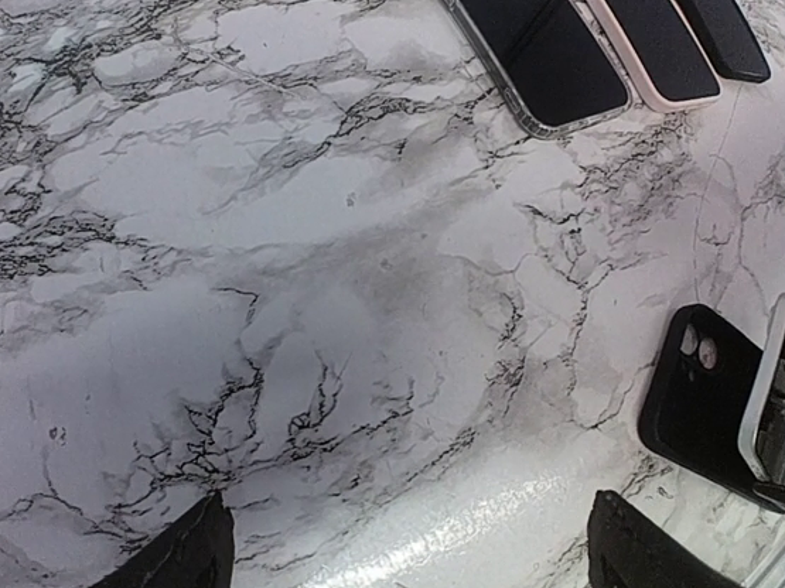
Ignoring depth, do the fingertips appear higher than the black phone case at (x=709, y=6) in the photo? no
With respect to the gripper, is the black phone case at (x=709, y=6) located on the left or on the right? right
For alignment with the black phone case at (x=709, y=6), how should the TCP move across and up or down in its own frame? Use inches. right: 8.9 and up: 6.3
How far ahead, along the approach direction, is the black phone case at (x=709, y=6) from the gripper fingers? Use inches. 10.5
